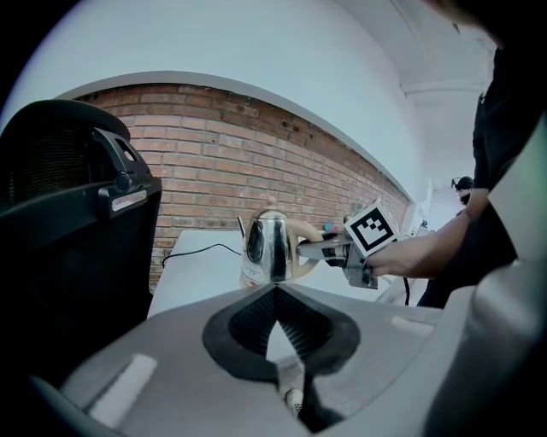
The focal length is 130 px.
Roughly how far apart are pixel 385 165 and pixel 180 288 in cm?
165.8

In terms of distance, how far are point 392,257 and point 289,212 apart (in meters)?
0.664

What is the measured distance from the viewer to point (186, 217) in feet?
1.840

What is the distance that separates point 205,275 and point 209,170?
0.466 meters

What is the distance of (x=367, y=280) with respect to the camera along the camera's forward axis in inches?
8.17

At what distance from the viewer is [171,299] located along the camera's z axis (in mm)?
226

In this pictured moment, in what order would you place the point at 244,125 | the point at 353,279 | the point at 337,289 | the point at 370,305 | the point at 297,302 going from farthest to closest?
1. the point at 244,125
2. the point at 337,289
3. the point at 353,279
4. the point at 297,302
5. the point at 370,305

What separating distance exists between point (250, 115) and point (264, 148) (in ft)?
0.619

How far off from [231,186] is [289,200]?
35.5 centimetres

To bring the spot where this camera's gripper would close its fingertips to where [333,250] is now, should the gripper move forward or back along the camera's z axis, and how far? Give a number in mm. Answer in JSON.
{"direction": "forward", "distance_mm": 118}

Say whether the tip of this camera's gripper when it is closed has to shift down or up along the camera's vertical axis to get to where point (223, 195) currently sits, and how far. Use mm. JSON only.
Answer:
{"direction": "up", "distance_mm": 174}

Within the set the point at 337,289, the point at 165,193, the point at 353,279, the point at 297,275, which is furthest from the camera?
the point at 165,193

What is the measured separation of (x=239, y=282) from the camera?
0.346 meters

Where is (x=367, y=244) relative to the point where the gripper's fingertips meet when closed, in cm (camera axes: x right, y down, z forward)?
(13.4, -1.4, 6.8)

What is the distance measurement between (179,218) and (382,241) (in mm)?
747

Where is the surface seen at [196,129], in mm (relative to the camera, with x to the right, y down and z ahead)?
(-372, -417, 462)

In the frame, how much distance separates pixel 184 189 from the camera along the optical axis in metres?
0.521

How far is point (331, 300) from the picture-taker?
71mm

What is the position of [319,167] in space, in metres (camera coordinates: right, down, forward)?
(0.284, -0.354, 0.815)

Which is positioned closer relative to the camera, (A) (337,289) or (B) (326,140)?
(A) (337,289)

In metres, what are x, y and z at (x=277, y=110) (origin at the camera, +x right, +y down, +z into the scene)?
(0.000, -0.602, 0.583)

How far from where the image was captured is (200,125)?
46.3 centimetres

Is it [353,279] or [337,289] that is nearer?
[353,279]

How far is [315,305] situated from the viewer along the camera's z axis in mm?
68

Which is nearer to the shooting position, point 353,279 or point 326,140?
point 353,279

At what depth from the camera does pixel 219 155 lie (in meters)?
0.548

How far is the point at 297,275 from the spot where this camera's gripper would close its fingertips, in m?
0.191
